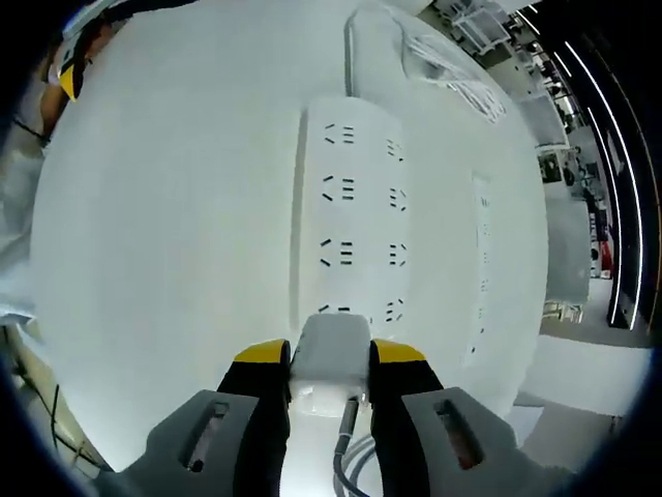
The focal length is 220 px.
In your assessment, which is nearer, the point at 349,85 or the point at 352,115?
the point at 352,115

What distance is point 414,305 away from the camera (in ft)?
0.694

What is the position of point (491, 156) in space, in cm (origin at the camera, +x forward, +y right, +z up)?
(29.7, 29.9, 16.8)

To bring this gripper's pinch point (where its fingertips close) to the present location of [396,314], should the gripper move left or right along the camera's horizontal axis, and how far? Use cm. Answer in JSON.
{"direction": "right", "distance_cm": 4.4}

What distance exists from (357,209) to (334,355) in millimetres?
102

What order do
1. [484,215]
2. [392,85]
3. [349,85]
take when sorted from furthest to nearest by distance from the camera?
[484,215] > [392,85] > [349,85]

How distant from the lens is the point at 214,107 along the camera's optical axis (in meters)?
0.140

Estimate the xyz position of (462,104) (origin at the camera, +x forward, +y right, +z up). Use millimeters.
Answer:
(270, 234, 253)

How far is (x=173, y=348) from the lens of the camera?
0.129 meters

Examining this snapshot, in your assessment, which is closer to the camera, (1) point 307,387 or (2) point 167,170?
(1) point 307,387

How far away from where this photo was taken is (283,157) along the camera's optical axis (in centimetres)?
16.5

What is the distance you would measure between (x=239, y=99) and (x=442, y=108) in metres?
0.274

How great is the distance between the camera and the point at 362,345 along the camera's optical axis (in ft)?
0.325

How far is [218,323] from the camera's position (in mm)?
146

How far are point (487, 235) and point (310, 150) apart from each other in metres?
0.289

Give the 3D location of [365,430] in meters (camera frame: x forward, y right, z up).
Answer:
(0.199, 0.044, -0.226)

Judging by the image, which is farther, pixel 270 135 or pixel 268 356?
pixel 270 135

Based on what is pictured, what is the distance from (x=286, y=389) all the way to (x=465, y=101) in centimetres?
46.4

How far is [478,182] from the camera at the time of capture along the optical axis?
0.878ft

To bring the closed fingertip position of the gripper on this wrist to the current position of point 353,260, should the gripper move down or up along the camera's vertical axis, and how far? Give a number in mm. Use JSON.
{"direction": "up", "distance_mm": 47}

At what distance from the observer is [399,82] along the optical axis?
0.215 meters

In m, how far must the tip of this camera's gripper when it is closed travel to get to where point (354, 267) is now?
0.049

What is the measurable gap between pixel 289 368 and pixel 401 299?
118 mm

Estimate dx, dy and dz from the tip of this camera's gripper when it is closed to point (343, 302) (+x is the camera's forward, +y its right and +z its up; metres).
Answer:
(0.022, -0.001, 0.017)

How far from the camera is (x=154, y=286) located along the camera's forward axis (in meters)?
0.126

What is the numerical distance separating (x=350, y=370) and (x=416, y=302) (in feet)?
0.500

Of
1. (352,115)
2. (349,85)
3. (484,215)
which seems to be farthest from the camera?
(484,215)
